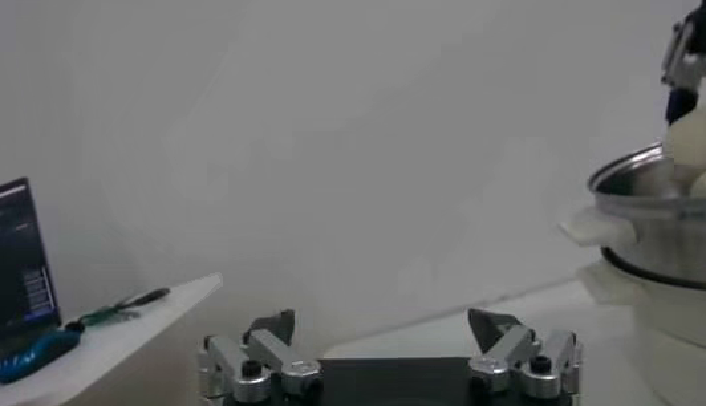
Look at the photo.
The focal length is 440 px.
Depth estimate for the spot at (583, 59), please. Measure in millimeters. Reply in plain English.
About 676 mm from the camera.
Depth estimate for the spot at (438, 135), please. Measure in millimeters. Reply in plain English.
About 724 mm from the camera.
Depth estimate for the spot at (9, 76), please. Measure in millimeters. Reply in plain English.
About 825 mm from the camera.
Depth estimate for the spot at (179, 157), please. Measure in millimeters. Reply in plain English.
About 797 mm from the camera.
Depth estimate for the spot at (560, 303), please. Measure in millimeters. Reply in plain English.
About 662 mm from the camera.
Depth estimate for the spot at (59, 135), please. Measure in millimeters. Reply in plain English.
About 829 mm from the camera.
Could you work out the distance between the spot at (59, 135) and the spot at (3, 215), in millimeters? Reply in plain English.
Roughly 188 mm in a straight line.
